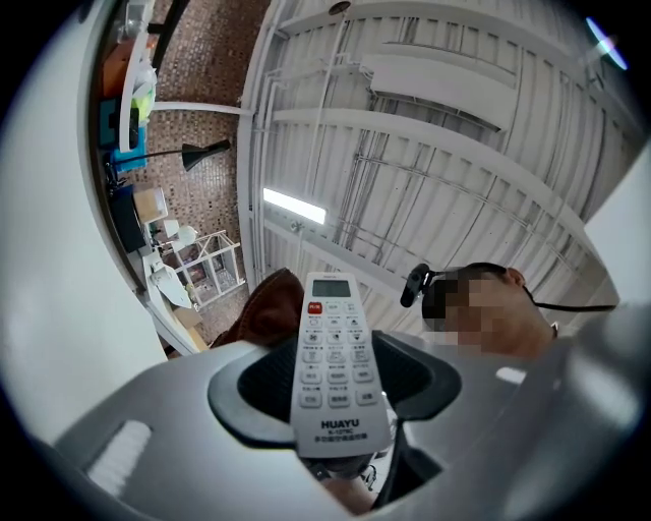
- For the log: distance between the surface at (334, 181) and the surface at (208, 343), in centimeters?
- 536.6 cm
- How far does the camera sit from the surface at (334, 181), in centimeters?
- 220.1 cm
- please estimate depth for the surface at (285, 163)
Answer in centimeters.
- 249.9 cm
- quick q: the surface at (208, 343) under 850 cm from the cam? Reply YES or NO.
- YES
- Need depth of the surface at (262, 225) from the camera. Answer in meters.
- 2.961 m
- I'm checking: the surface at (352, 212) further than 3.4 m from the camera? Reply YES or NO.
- NO
